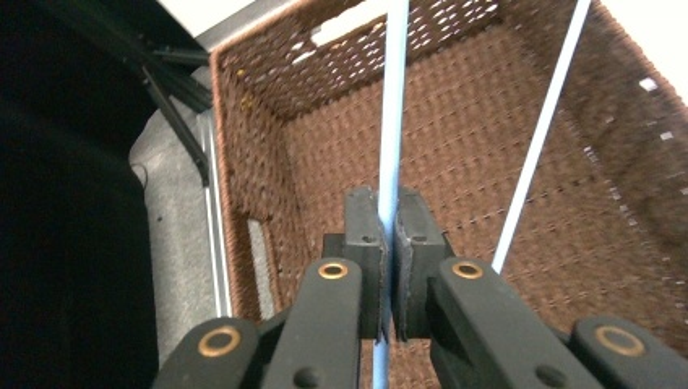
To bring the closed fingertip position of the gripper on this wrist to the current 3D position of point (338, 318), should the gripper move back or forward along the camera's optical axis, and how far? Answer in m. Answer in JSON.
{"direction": "back", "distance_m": 0.054}

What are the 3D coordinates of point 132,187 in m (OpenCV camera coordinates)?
(-0.795, -0.028, 1.311)

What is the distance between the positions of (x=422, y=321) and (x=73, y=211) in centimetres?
127.4

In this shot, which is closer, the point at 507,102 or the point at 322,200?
the point at 507,102

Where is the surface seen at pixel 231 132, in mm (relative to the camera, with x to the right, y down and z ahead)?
(-95, -53, 295)

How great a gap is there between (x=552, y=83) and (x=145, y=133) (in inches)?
61.88

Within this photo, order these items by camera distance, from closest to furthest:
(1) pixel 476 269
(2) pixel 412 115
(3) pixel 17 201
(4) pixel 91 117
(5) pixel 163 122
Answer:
(1) pixel 476 269 → (2) pixel 412 115 → (3) pixel 17 201 → (4) pixel 91 117 → (5) pixel 163 122

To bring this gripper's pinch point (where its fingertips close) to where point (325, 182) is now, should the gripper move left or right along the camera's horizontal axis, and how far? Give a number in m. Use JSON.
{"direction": "left", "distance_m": 0.029}

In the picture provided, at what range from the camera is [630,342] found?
55 mm

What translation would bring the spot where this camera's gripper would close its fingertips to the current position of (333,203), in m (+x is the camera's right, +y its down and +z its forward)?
(-0.021, 0.001, 0.240)

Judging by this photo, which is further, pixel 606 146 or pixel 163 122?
pixel 163 122

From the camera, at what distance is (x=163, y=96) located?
1192 millimetres

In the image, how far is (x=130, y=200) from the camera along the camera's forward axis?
4.191 ft

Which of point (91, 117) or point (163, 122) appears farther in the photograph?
point (163, 122)

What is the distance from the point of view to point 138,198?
1.319 meters

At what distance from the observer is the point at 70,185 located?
1.076m

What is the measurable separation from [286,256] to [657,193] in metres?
0.264

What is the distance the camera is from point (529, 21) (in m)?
0.296

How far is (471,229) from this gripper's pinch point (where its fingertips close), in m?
0.208

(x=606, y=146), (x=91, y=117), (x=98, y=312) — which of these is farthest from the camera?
(x=91, y=117)

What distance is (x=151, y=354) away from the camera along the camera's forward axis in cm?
109.5

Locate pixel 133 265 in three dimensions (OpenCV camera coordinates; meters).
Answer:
(-0.705, 0.236, 1.171)

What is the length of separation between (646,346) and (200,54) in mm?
1430

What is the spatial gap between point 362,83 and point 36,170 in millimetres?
1084

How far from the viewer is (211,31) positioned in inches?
53.00

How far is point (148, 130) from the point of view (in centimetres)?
147.5

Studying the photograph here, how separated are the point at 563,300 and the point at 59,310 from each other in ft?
3.675
